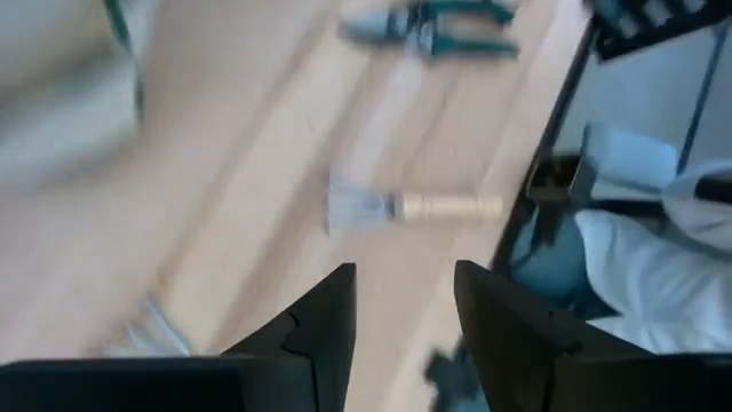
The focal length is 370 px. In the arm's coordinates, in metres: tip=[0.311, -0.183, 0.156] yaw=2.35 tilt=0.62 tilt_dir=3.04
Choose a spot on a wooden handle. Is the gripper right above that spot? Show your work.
Wooden handle: at (415, 206)
Going straight down, the gripper lands at: (274, 245)
Offset right in the picture ~ 0.099 m
Offset up in the picture ~ 0.027 m
Picture right, in the arm's axes = (cos(yaw), sin(yaw)) = (cos(2.35), sin(2.35)) = (-0.703, 0.711)
Picture up, in the arm's axes = (-sin(yaw), cos(yaw)) = (-0.711, -0.703)
Move = offset right * picture right + offset up * picture up = 0.099 * (-0.703, 0.711) + 0.027 * (-0.711, -0.703) = (-0.089, 0.051) m
Goal = tip + move = (0.311, -0.183) + (-0.089, 0.051) = (0.222, -0.132) m
Distance to move = sqrt((-0.089)**2 + 0.051**2) = 0.103 m
Lined up (within 0.02 m)? 0.103 >= 0.02, so no
